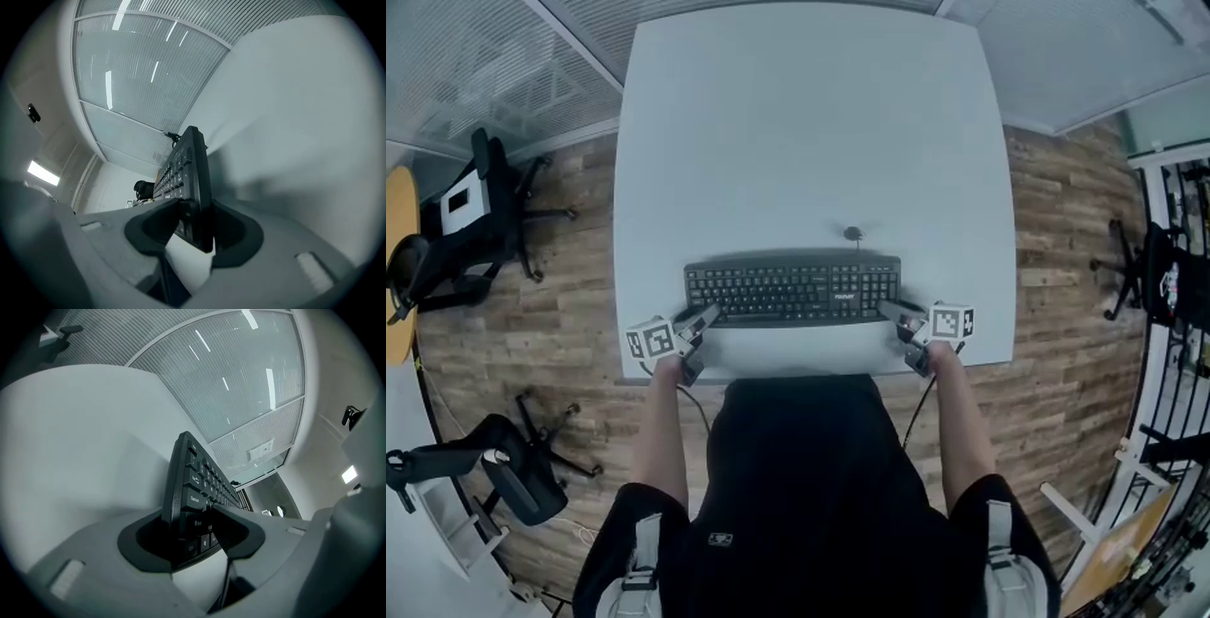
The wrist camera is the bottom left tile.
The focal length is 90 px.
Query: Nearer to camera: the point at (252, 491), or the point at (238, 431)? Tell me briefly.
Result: The point at (238, 431) is closest.
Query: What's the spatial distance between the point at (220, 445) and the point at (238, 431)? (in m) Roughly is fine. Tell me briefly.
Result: Estimated: 0.3 m.
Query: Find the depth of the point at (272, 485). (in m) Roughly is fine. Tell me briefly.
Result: I'd estimate 3.1 m.
